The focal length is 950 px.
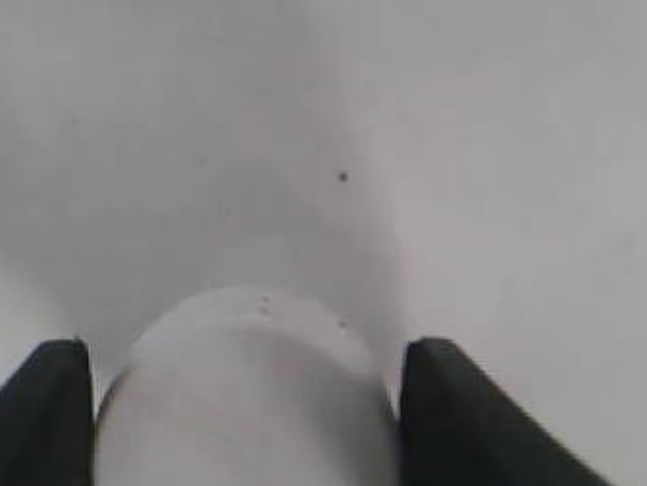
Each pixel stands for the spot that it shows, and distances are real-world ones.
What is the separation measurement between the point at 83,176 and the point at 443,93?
5.8cm

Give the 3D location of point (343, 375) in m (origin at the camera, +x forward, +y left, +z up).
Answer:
(0.110, -0.002, -0.015)

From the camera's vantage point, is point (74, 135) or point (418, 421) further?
point (74, 135)

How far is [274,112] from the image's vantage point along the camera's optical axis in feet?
0.466

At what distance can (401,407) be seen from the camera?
122mm

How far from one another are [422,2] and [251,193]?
0.038 m

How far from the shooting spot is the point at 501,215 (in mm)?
141

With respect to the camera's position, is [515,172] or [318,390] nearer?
[318,390]

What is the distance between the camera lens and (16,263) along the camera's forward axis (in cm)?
15.4

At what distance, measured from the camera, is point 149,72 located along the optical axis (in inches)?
5.64

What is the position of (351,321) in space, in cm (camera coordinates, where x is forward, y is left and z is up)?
(14.7, -0.4, -1.2)

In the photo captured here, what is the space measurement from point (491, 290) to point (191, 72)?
0.055m

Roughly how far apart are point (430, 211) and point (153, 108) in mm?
45

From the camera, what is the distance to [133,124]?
14.5 centimetres

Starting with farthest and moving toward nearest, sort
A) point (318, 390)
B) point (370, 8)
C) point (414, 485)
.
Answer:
1. point (370, 8)
2. point (318, 390)
3. point (414, 485)

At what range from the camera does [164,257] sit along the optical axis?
0.149 metres

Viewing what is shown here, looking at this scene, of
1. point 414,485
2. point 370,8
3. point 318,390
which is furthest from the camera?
point 370,8

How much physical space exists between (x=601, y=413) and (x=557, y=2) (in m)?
0.059

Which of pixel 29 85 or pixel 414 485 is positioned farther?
pixel 29 85

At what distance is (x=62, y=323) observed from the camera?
0.507 ft

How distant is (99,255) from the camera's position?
15.1cm

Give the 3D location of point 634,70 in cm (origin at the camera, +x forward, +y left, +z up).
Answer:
(13.4, -4.3, 2.4)
